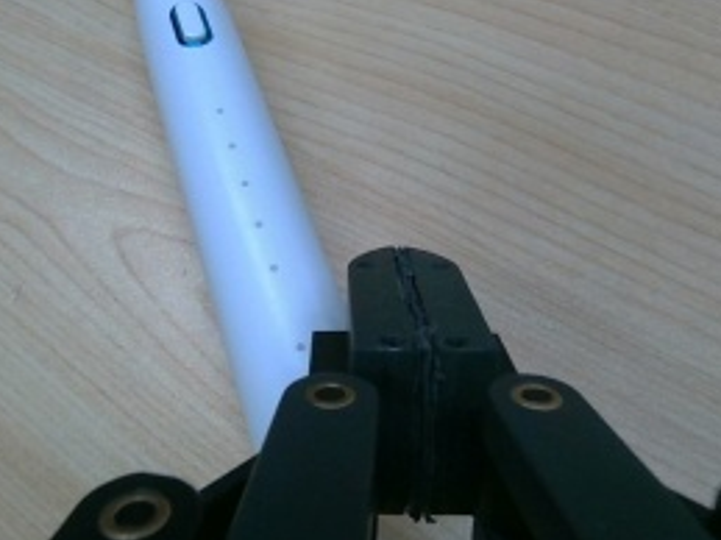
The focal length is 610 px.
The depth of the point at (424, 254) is 0.11 meters.
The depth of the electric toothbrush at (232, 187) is 0.12 meters.
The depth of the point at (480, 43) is 0.17 meters.
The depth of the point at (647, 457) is 0.12 meters.
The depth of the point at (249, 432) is 0.11 meters.
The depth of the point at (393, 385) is 0.08 meters.
